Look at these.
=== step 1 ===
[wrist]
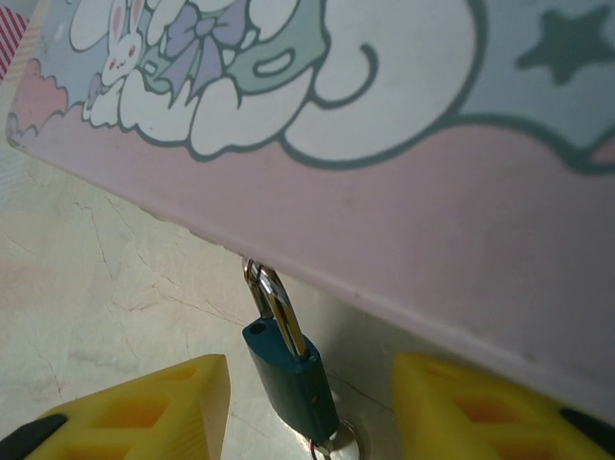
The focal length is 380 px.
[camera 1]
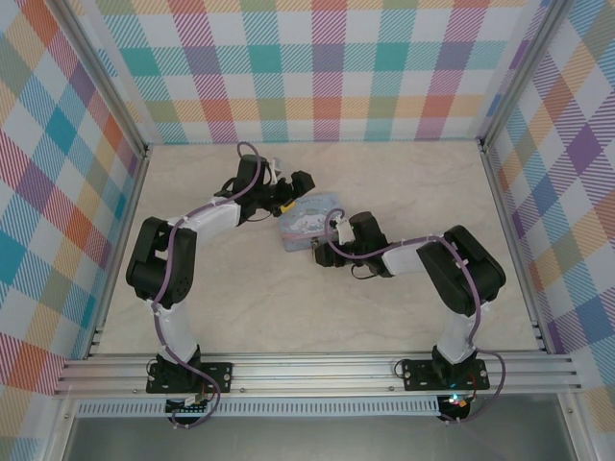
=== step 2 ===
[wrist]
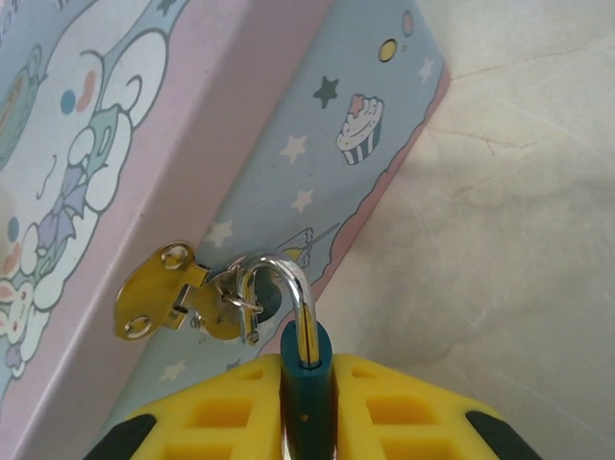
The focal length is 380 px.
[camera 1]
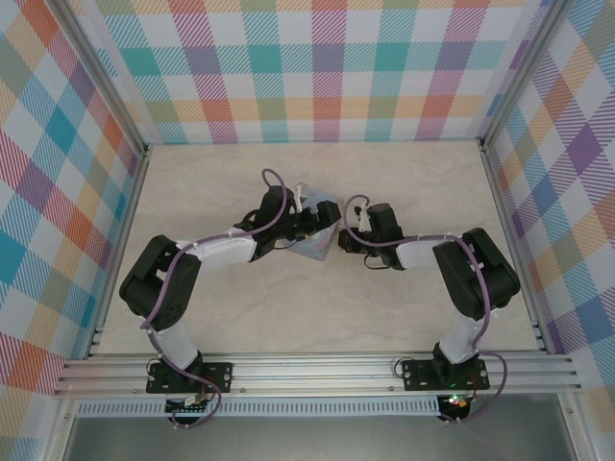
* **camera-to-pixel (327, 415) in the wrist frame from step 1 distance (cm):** 9.5
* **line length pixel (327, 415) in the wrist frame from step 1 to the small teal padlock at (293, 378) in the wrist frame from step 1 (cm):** 1.8
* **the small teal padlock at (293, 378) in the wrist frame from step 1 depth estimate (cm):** 8.6
